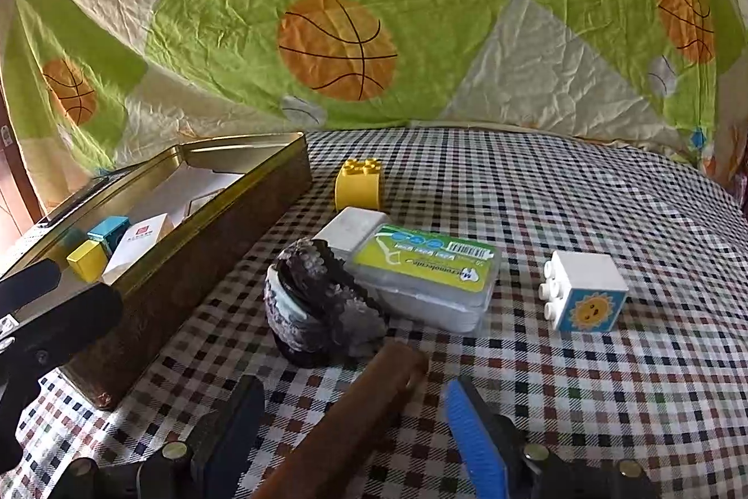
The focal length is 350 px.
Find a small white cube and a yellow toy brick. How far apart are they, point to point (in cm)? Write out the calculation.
Small white cube: at (585, 290), depth ~ 14.2 cm
Yellow toy brick: at (356, 188), depth ~ 24.1 cm
Difference across the image ~ 13.3 cm
Depth difference = 24.1 - 14.2 = 9.9 cm
Total distance = sqrt(difference across the image**2 + depth difference**2) = sqrt(13.3**2 + 9.9**2) = 16.6 cm
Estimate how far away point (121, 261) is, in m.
0.205
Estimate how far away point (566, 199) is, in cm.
26.8
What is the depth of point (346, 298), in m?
0.158
